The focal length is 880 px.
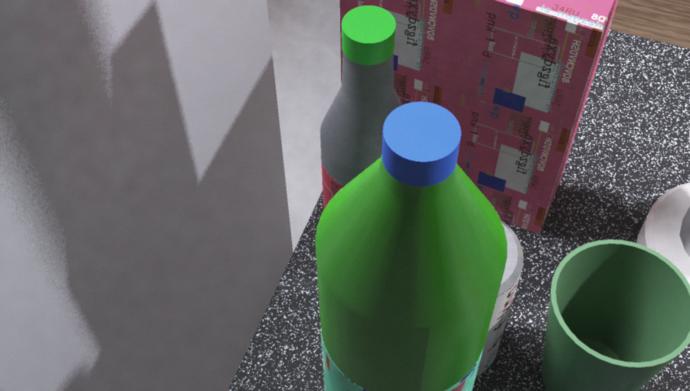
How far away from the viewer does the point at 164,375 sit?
98.4 centimetres

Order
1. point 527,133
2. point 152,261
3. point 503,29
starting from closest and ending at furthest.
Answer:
1. point 503,29
2. point 527,133
3. point 152,261

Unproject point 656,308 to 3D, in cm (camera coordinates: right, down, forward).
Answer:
(20.0, 7.2, 56.2)

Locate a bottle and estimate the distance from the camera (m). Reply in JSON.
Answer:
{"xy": [408, 264], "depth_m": 0.362}

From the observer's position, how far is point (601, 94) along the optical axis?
764mm

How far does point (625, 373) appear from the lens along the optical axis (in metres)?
0.510

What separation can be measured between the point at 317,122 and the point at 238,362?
1.652 feet

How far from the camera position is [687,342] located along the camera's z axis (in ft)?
1.665

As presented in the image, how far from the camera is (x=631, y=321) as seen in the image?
1.929 feet

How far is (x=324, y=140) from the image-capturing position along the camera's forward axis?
55.4 centimetres

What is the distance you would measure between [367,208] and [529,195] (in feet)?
1.023

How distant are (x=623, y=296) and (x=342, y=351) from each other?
0.792 ft

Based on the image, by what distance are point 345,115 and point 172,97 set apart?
0.314m

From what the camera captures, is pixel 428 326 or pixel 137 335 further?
pixel 137 335

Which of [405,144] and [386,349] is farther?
[386,349]

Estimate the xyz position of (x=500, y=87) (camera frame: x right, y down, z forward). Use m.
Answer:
(0.102, -0.071, 0.577)

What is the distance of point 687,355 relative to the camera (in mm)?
620

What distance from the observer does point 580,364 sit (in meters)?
0.524
